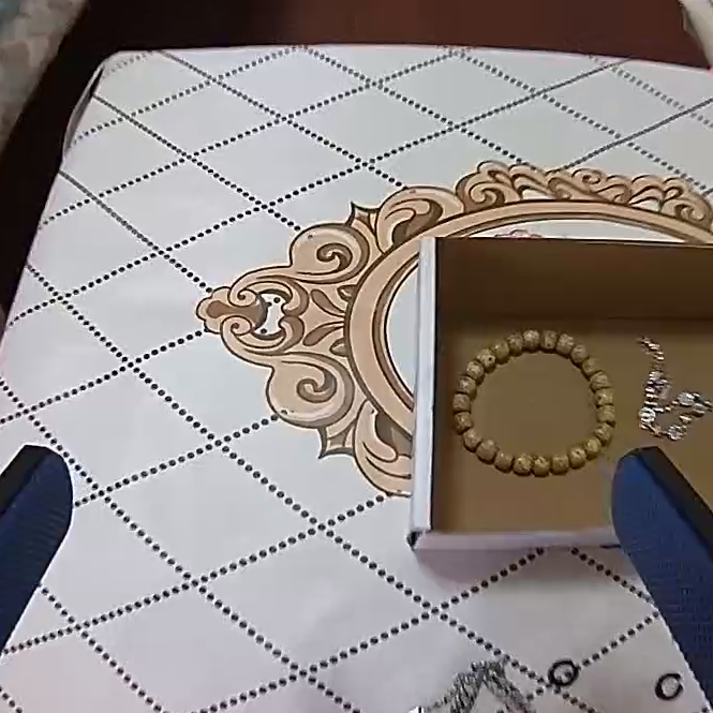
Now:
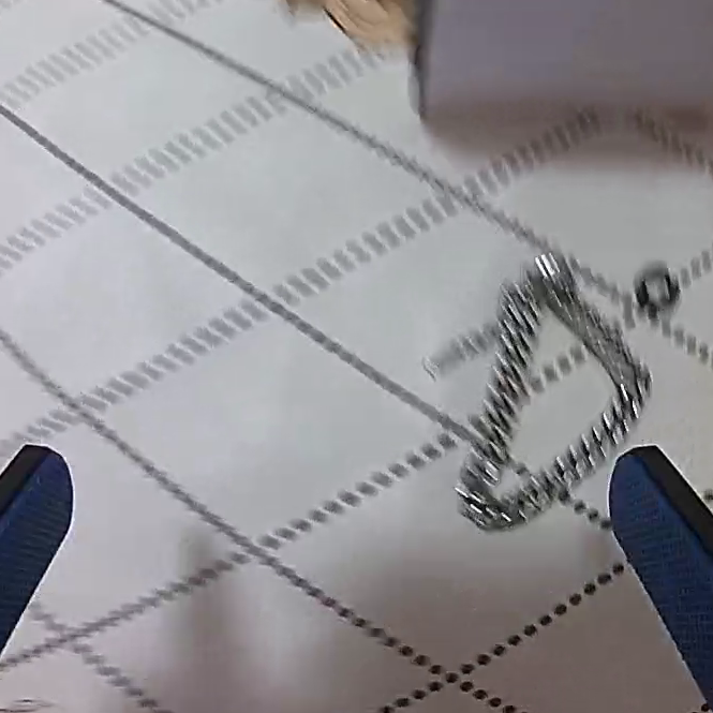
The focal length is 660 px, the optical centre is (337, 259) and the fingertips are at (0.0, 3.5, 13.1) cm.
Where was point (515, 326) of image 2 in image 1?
[460, 696]
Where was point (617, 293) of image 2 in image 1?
[534, 676]
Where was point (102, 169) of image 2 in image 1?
[184, 562]
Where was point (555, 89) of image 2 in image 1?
[510, 546]
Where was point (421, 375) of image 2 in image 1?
out of view
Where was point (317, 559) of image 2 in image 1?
out of view
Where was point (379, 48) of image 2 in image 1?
[388, 488]
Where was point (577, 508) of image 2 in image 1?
out of view
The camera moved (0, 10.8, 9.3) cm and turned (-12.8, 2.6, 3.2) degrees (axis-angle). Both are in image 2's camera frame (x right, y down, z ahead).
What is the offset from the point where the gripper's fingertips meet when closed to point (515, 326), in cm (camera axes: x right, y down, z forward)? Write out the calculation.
Match in image 1: (460, 696)
Lens distortion: too large to triangulate
Estimated depth ~ 17.8 cm
Right of the camera = (x - centre x) * depth / focal length = (515 - 337) * 17.8 / 660 = 4.8 cm
Down from the camera = (y - centre y) * depth / focal length = (326 - 259) * 17.8 / 660 = 1.8 cm
Offset = (right, down, depth) - fingertips = (4.8, 1.8, 17.8) - (0.0, 3.5, 13.1) = (4.8, -1.7, 4.7) cm
Is that point where the fingertips would close? no
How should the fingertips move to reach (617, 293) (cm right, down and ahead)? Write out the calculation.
Match in image 1: (534, 676)
Lens distortion: too large to triangulate
Estimated depth ~ 18.0 cm
Right of the camera ~ 8.1 cm
Down from the camera ~ 1.0 cm
Offset = (right, down, depth) - fingertips = (8.1, 1.0, 18.0) - (0.0, 3.5, 13.1) = (8.1, -2.5, 4.9) cm
Is that point where the fingertips would close? no
